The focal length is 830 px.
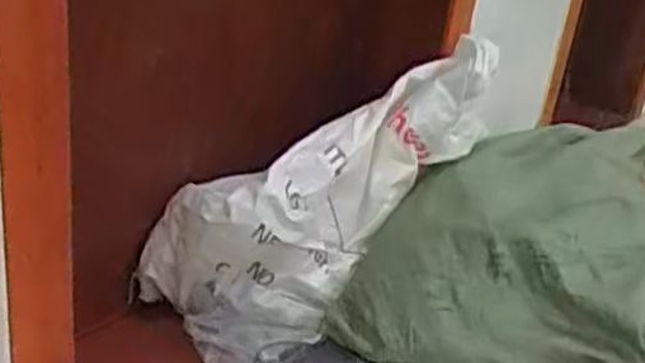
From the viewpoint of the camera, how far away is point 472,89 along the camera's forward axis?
1255mm

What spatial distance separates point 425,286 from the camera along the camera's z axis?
4.057 ft

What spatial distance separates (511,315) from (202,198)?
0.498 metres

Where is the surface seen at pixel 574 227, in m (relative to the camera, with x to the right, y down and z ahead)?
(0.367, 0.068, 1.204)

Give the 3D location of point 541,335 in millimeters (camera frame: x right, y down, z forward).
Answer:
(308, 217, 1156)

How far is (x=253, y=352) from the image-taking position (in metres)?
1.289

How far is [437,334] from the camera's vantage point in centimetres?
122.3

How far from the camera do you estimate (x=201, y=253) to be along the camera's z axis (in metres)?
1.326

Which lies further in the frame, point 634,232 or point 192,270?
point 192,270

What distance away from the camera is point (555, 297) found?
116.8cm

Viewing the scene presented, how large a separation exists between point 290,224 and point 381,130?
0.699 ft

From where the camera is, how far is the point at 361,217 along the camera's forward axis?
142.3 cm

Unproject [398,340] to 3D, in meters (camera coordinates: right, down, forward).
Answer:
(0.114, 0.241, 1.243)

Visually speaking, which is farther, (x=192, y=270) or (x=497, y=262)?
(x=192, y=270)

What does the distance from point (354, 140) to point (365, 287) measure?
260 millimetres

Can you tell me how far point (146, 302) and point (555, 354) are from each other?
68.9 cm

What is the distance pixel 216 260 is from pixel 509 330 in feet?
1.538

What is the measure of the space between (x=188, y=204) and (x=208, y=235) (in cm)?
5.8

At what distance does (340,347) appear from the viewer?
49.38 inches

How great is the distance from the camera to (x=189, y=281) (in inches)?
53.49
